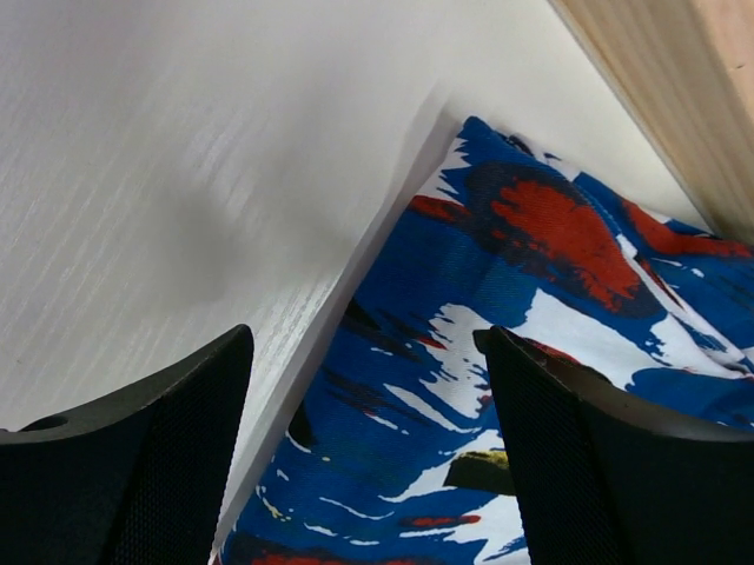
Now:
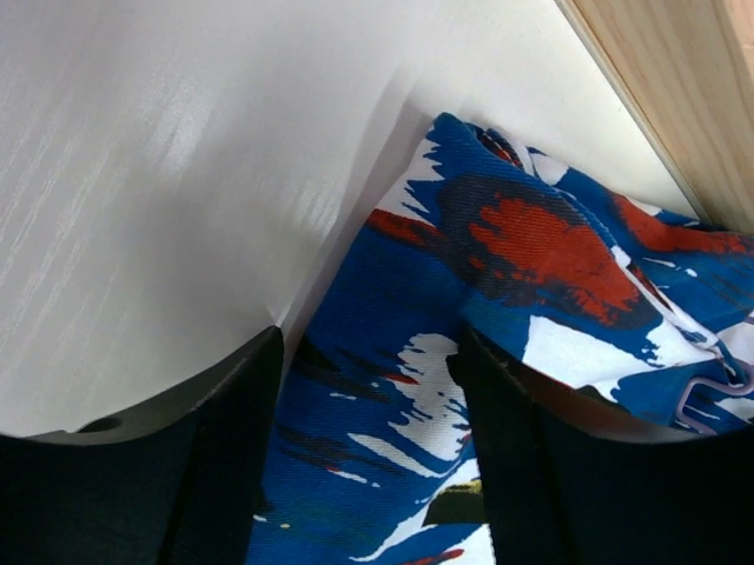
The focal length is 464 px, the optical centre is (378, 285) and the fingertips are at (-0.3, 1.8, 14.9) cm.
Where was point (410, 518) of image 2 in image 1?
[433, 468]
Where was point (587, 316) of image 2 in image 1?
[593, 300]
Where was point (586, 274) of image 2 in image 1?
[589, 255]
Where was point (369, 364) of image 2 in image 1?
[404, 326]
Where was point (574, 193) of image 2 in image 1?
[583, 187]
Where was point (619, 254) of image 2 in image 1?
[624, 244]
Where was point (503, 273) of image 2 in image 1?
[521, 242]
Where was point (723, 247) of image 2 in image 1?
[729, 251]
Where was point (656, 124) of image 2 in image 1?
[664, 139]
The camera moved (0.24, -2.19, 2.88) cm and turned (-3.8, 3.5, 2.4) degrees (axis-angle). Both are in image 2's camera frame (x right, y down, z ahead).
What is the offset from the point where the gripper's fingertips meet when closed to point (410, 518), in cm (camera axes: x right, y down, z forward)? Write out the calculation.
In image 1: (433, 468)
Lens distortion: small
Corrected for the turn = (433, 468) rotated by (3.8, -3.5, -2.4) degrees = (410, 431)
Disparity in y = 431 - 518 = -87 px
Pixels from centre = 431 - 285 = 146 px
Depth = (focal length × move down - pixels from centre × move ahead) / disparity = (464 × (-2.19) - 146 × 2.88) / (-87) = (-1016.16 - 420.48) / (-87) = -1436.64 / (-87) = 16.5 cm
Right of the camera = (x - centre x) × depth / focal length = (410 - 378) × 16.5 / 464 = 1.1 cm
Down from the camera = (y - centre y) × depth / focal length = (518 - 285) × 16.5 / 464 = 8.3 cm
Offset = (right, down, depth) - fingertips = (1.1, 8.3, 16.5) - (-0.3, 1.8, 14.9) = (1.4, 6.5, 1.6) cm
Is that point where the fingertips would close? no
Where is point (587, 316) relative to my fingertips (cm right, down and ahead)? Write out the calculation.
In image 1: (593, 300)
Lens distortion: small
Corrected for the turn = (593, 300) rotated by (3.8, -3.5, -2.4) degrees = (559, 261)
Disparity in y = 261 - 316 = -55 px
Pixels from centre = 261 - 285 = -24 px
Depth = (focal length × move down - pixels from centre × move ahead) / disparity = (464 × (-2.19) - (-24) × 2.88) / (-55) = (-1016.16 - (-69.12)) / (-55) = -947.04 / (-55) = 17.2 cm
Right of the camera = (x - centre x) × depth / focal length = (587 - 378) × 17.2 / 464 = 7.7 cm
Down from the camera = (y - centre y) × depth / focal length = (316 - 285) × 17.2 / 464 = 1.1 cm
Offset = (right, down, depth) - fingertips = (7.7, 1.1, 17.2) - (-0.3, 1.8, 14.9) = (8.0, -0.7, 2.3) cm
Is that point where the fingertips would close? no
